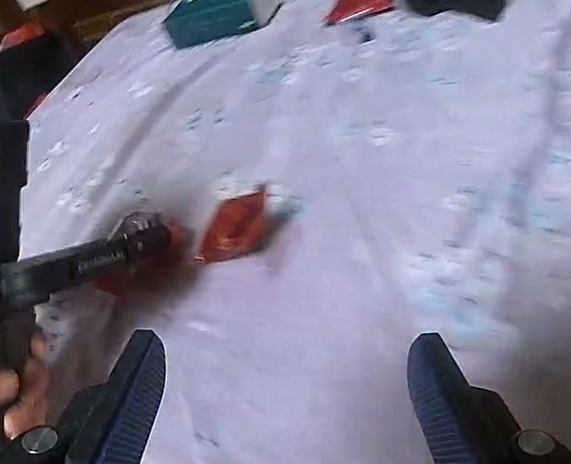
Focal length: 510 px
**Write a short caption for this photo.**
A gripper reaches over a patterned cloth scattered with a few small items.

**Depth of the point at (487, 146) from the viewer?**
The point at (487, 146) sits 335 millimetres from the camera.

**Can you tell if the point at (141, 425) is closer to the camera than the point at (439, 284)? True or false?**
true

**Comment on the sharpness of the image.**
The image is soft and blurry, with little fine detail visible on the cloth or the objects.

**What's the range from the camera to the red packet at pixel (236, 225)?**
The depth of the red packet at pixel (236, 225) is 320 millimetres.

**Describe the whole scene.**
A pale cloth with a faint floral pattern covers a surface, seen from above between two dark, ridged gripper fingers. Small reddish items lie on the cloth, and a green box-like object and other things sit near the far edge. At the left, part of a hand is visible beside a black device.

